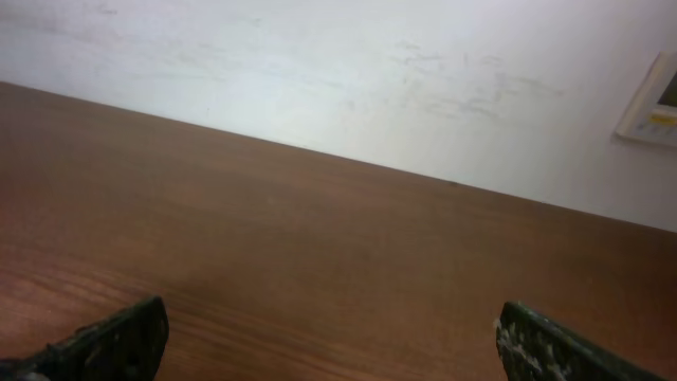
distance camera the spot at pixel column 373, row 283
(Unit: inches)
14.2 in
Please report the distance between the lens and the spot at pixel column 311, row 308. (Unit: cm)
32.0 cm
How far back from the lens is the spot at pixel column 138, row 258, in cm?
33.8 cm
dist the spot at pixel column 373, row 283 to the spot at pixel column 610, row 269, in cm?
34.5 cm
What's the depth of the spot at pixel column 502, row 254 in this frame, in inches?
17.6 in
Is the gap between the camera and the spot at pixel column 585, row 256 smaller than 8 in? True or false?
false
